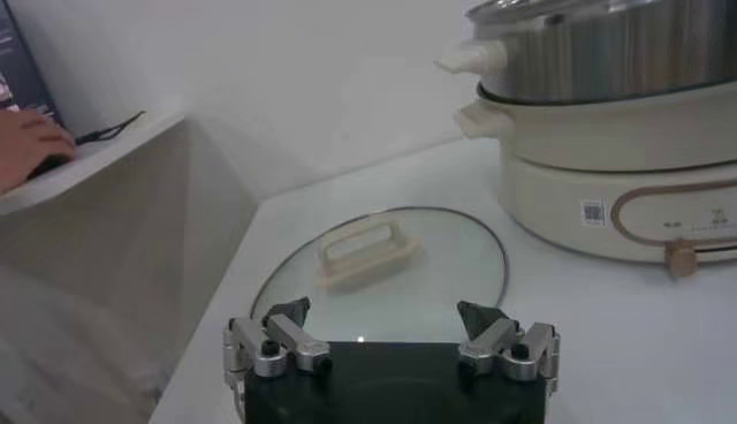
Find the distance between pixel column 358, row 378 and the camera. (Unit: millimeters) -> 142 millimeters
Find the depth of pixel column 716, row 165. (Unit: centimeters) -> 25.3 centimeters
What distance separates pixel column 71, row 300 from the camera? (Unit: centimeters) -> 86.3 centimeters
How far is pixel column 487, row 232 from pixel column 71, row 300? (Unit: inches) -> 37.2 inches
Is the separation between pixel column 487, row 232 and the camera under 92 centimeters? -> yes
